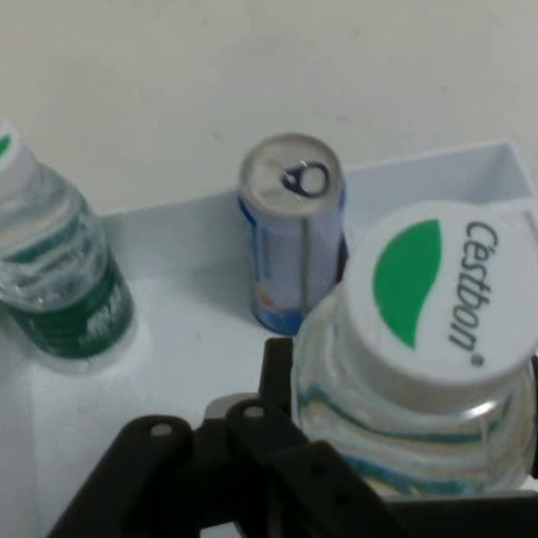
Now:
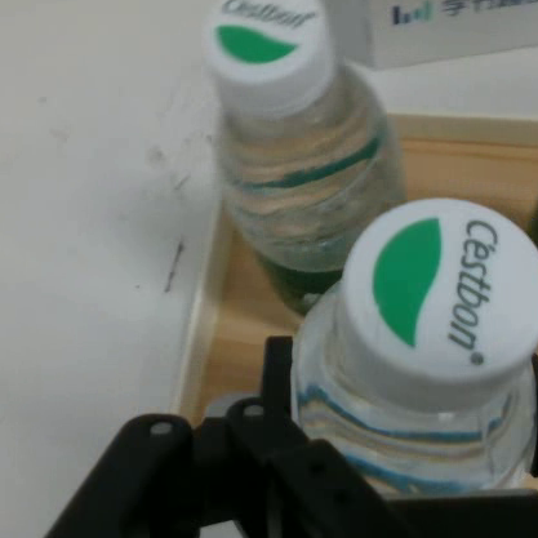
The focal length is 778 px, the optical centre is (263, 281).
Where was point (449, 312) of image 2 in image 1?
moved
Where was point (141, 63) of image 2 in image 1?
out of view
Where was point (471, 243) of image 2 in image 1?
moved
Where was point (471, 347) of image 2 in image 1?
moved
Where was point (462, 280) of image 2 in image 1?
moved
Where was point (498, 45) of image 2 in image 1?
out of view
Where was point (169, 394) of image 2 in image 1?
out of view
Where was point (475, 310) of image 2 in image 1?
moved
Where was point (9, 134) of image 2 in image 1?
out of view
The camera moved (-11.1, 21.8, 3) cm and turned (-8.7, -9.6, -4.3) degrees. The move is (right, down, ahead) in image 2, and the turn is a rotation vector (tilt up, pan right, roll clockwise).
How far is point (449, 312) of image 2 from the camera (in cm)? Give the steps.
In image 1: it moved, so can't triangulate
Depth ≈ 13.2 cm
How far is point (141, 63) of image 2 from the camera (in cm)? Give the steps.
In image 1: out of view, so can't triangulate
Depth ≈ 42.6 cm
